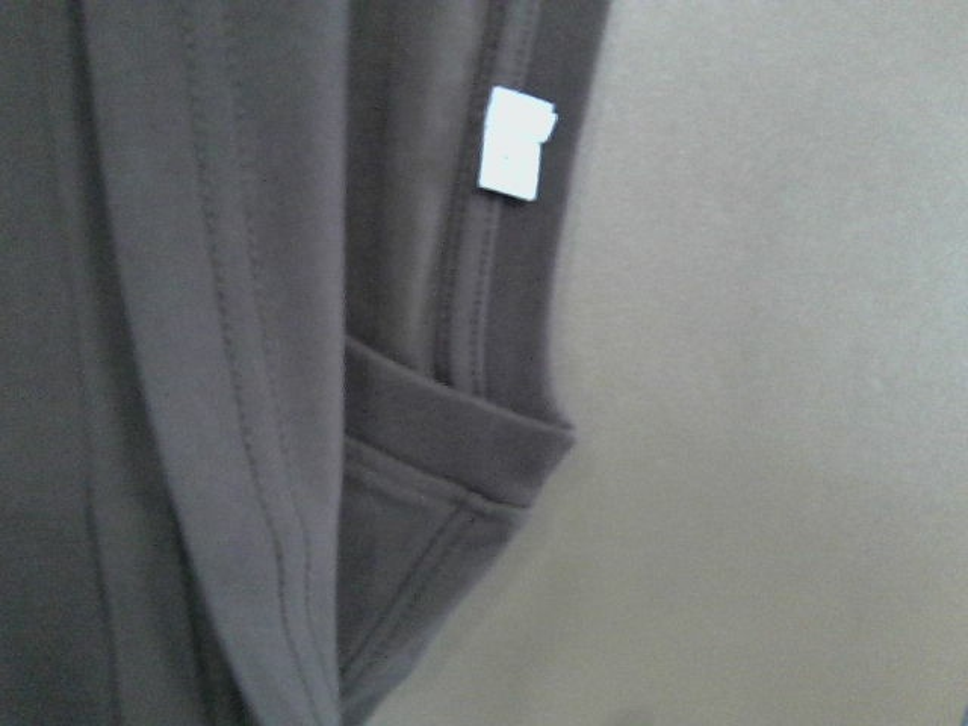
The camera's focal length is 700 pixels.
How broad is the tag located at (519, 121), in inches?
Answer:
About 0.5 in.
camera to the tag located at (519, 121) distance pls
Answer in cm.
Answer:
About 13.4 cm.
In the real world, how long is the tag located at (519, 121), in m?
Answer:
About 0.019 m.
